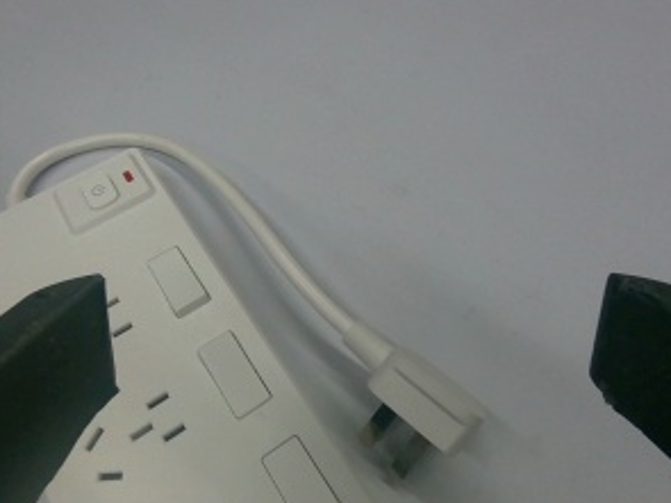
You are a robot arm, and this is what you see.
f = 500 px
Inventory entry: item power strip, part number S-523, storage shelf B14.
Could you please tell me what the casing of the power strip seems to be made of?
White plastic
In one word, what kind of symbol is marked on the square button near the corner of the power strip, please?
Power
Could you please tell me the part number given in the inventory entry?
S-523
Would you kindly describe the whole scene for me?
A white power strip with sockets and several switches lies on a plain, pale surface, partly out of view at the lower left. Its white cord curves around from the top corner and ends in a plug with metal prongs. Dark gripper fingers show at the left and right edges of the photo.
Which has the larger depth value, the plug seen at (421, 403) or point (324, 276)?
Point (324, 276)
